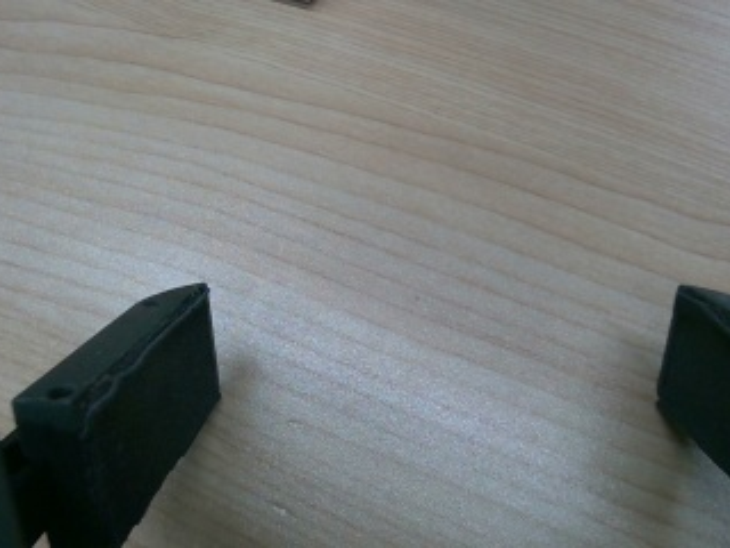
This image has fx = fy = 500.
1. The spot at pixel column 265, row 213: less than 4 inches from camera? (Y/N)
N
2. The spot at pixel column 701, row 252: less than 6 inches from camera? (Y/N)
Y
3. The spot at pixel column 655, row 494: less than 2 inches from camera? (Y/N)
N
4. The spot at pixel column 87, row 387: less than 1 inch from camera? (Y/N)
N
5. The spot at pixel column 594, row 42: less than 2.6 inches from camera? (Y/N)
N
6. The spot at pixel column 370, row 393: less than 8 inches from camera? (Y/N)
Y
